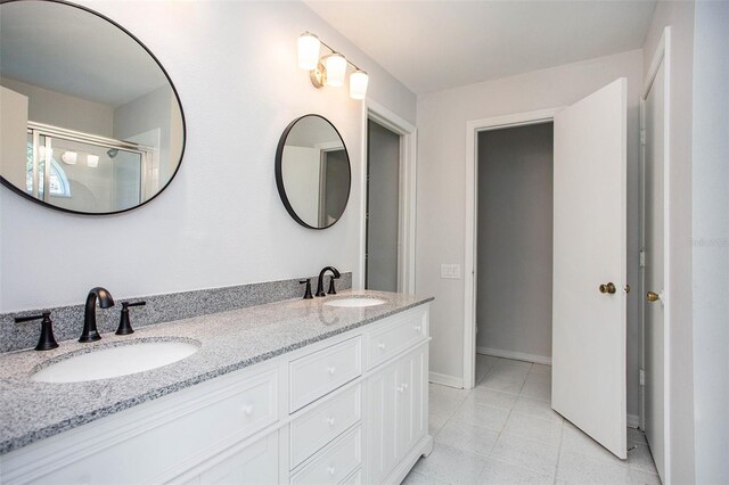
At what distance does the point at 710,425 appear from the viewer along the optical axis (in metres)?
1.15

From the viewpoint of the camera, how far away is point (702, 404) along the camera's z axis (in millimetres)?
1172

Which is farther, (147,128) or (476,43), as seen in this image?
(476,43)

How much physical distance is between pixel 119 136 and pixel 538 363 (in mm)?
3781

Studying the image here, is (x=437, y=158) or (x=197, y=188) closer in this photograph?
(x=197, y=188)

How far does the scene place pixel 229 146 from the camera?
157 cm

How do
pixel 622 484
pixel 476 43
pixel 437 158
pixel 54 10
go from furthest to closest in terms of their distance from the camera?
pixel 437 158 > pixel 476 43 > pixel 622 484 > pixel 54 10

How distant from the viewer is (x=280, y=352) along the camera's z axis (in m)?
1.04

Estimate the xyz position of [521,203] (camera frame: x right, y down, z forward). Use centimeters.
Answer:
(160, -40, 375)

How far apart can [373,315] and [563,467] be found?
4.54 feet

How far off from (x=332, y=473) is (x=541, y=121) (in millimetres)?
2672

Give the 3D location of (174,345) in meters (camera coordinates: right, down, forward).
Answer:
(-0.58, 0.32, 1.13)

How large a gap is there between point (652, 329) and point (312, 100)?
7.43 ft

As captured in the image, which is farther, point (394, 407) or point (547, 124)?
point (547, 124)

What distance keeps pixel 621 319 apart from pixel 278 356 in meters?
1.92

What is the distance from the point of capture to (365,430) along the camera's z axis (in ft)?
4.81

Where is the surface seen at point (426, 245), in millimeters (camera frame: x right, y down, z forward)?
(535, 25, 3168)

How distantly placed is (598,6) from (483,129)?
110cm

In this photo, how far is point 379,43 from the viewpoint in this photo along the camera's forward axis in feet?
7.82

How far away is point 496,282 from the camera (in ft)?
12.8

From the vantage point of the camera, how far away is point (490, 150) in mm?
3875

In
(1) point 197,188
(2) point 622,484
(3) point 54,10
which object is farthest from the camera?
(2) point 622,484

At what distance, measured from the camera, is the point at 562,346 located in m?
2.46
